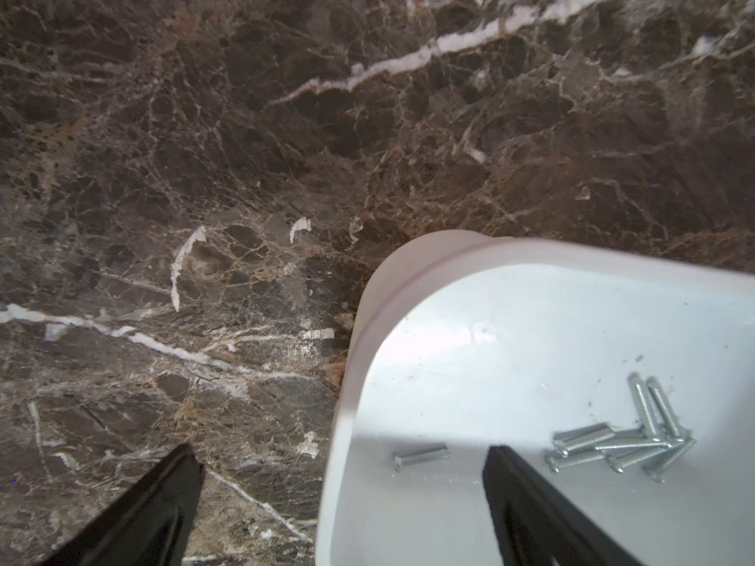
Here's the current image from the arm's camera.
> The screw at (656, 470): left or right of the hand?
right
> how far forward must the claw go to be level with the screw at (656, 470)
approximately 6.3 centimetres
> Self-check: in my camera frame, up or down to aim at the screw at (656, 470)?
down
